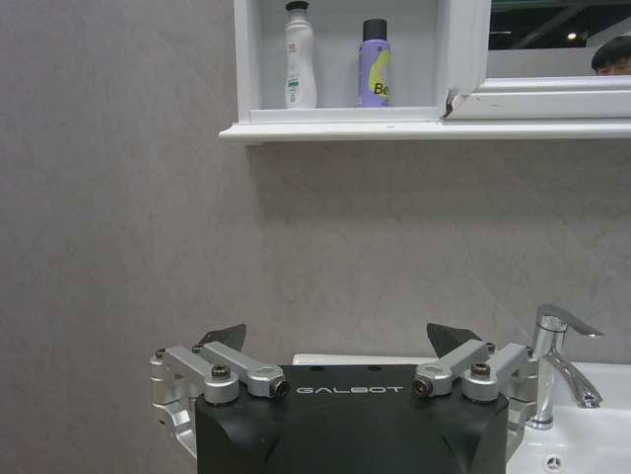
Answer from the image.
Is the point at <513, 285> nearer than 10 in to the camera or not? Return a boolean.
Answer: False
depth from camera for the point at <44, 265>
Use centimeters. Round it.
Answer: Approximately 72 cm
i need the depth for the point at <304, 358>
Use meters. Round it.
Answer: Approximately 0.67 m
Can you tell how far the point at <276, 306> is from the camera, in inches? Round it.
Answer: Approximately 27 in
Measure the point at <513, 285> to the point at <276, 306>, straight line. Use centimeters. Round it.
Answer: Approximately 41 cm
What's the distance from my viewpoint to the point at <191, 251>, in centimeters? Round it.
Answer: Approximately 69 cm
